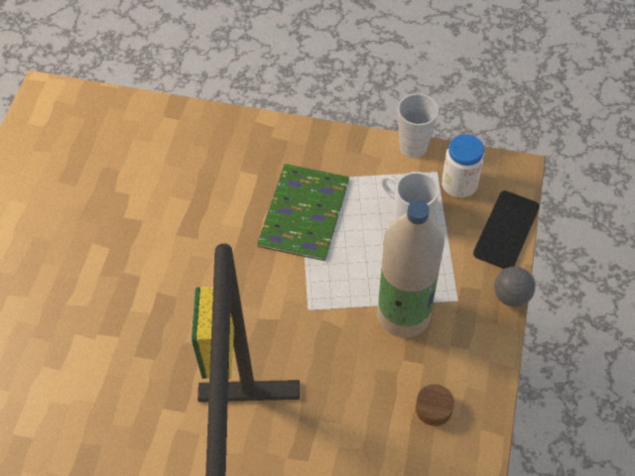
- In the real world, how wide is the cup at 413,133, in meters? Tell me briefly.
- 0.06 meters
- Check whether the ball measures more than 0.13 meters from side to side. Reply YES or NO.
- NO
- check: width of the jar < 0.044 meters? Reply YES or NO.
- NO
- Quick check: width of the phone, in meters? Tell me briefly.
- Just about 0.07 meters.
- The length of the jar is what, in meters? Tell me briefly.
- About 0.12 meters.
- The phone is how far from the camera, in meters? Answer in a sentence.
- The camera is 1.66 meters from the phone.
